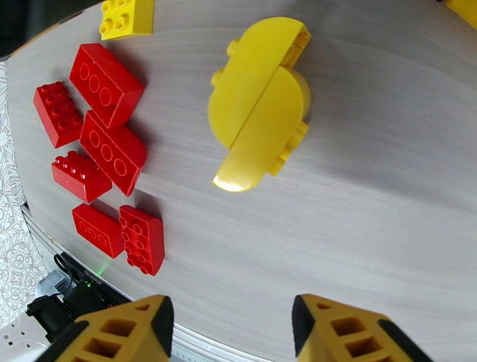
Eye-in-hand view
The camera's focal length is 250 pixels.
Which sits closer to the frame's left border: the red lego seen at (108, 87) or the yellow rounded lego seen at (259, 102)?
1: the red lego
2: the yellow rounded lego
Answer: 1
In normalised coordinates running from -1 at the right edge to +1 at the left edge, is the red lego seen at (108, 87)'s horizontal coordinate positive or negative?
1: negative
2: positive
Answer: 2
